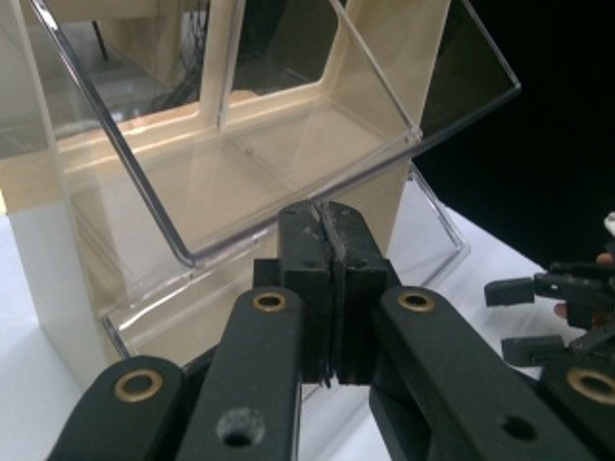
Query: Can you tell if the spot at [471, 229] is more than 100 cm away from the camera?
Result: No.
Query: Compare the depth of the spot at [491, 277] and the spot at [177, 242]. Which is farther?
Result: The spot at [491, 277] is further.
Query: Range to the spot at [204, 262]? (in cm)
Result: Maybe 10.6 cm.
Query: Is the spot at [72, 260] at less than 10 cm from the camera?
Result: No.
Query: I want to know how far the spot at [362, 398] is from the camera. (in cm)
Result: I'd say 32.0 cm.
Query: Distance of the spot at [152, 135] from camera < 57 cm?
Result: Yes.
